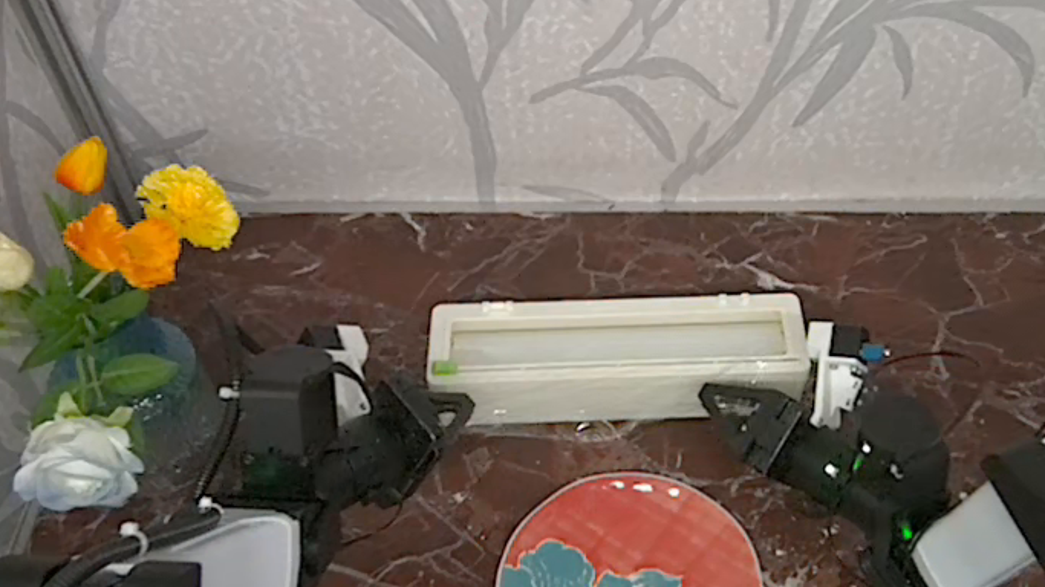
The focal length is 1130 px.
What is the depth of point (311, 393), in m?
0.756
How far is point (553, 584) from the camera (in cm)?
94.1
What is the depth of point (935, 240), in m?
1.208
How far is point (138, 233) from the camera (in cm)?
75.8
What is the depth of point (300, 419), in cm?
73.7
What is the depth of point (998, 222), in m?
1.229
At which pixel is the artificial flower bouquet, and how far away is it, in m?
(83, 457), 0.710 m
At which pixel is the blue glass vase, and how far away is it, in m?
(147, 370), 0.804 m
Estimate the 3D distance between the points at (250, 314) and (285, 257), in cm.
8.6
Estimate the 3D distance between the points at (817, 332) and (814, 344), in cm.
1.1
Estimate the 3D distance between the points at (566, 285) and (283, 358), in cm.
43.7
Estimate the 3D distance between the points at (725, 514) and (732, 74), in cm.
45.5
